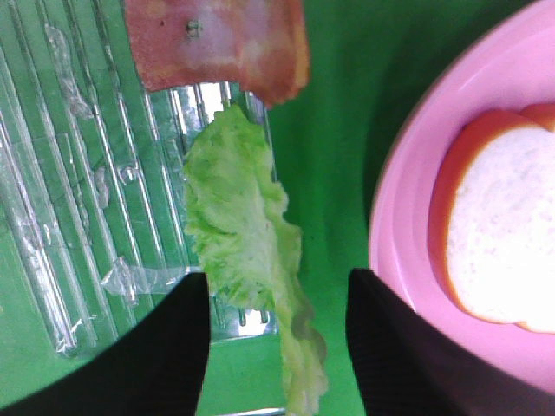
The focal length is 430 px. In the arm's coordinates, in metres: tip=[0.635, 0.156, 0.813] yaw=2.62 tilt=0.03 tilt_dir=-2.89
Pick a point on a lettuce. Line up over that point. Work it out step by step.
Lettuce: at (247, 247)
Spot straight below the gripper: (275, 301)
Offset right in the picture ≈ -0.010 m
Offset up in the picture ≈ -0.021 m (as if seen from straight overhead; perspective puts the point's pixel above the landing spot)
Picture right, in the arm's axes = (cos(yaw), sin(yaw)) = (cos(2.62), sin(2.62)) = (-0.867, 0.498)
Picture up, in the arm's axes = (-sin(yaw), cos(yaw)) = (-0.498, -0.867)
Move = offset right * picture right + offset up * picture up = -0.010 * (-0.867, 0.498) + (-0.021) * (-0.498, -0.867) = (0.019, 0.013) m
Goal = tip + move = (0.635, 0.156) + (0.019, 0.013) = (0.654, 0.169) m
Distance to move = sqrt(0.019^2 + 0.013^2) = 0.023 m
Lined up to begin with (within 0.02 m)? 0.023 >= 0.02, so no
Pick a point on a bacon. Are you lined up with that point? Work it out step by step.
Bacon: at (193, 52)
Spot straight below the gripper: (275, 301)
Offset right in the picture ≈ -0.032 m
Offset up in the picture ≈ 0.064 m
Picture right, in the arm's axes = (cos(yaw), sin(yaw)) = (cos(2.62), sin(2.62)) = (-0.867, 0.498)
Picture up, in the arm's axes = (-sin(yaw), cos(yaw)) = (-0.498, -0.867)
Move = offset right * picture right + offset up * picture up = -0.032 * (-0.867, 0.498) + 0.064 * (-0.498, -0.867) = (-0.004, -0.071) m
Goal = tip + move = (0.635, 0.156) + (-0.004, -0.071) = (0.631, 0.085) m
Distance to move = sqrt((-0.004)^2 + (-0.071)^2) = 0.071 m
Lined up (within 0.02 m)? 0.071 >= 0.02, so no
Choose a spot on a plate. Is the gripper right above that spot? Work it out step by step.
Plate: at (506, 73)
Spot straight below the gripper: (275, 301)
Offset right in the picture ≈ 0.093 m
Offset up in the picture ≈ 0.058 m
Picture right, in the arm's axes = (cos(yaw), sin(yaw)) = (cos(2.62), sin(2.62)) = (-0.867, 0.498)
Picture up, in the arm's axes = (-sin(yaw), cos(yaw)) = (-0.498, -0.867)
Move = offset right * picture right + offset up * picture up = 0.093 * (-0.867, 0.498) + 0.058 * (-0.498, -0.867) = (-0.110, -0.004) m
Goal = tip + move = (0.635, 0.156) + (-0.110, -0.004) = (0.525, 0.152) m
Distance to move = sqrt((-0.110)^2 + (-0.004)^2) = 0.110 m
Lined up (within 0.02 m)? 0.110 >= 0.02, so no
